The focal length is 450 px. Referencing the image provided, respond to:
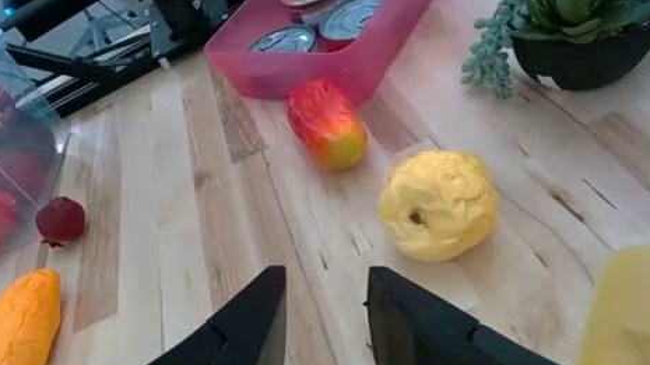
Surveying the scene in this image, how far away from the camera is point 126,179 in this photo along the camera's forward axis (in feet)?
1.61

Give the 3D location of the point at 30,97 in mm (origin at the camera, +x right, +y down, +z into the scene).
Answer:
(-371, -108, 545)

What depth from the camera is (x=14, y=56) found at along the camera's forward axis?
58.6cm

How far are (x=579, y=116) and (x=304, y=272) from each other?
23.4 centimetres

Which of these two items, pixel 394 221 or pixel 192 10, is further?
pixel 192 10

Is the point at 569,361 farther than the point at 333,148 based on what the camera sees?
No

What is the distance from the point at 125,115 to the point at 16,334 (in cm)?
33.6

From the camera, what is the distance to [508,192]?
0.33m

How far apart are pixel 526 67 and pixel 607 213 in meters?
0.13

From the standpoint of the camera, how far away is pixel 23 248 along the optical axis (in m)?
0.47

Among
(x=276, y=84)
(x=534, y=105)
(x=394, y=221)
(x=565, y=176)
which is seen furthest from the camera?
(x=276, y=84)

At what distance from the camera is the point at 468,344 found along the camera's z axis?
0.07 metres

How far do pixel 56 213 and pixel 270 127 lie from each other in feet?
0.77

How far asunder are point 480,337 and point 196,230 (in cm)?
36.2

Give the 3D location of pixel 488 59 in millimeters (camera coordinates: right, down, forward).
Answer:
(129, -97, 379)

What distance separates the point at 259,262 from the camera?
356 millimetres

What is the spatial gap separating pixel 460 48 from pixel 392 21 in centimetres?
7.0

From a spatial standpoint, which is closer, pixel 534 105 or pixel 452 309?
pixel 452 309

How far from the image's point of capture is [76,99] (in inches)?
25.24

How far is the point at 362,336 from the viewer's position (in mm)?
290

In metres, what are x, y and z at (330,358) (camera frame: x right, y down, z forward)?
(0.003, 0.113, 0.287)

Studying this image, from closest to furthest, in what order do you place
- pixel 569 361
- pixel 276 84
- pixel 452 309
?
pixel 452 309 < pixel 569 361 < pixel 276 84

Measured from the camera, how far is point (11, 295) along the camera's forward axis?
1.173 feet
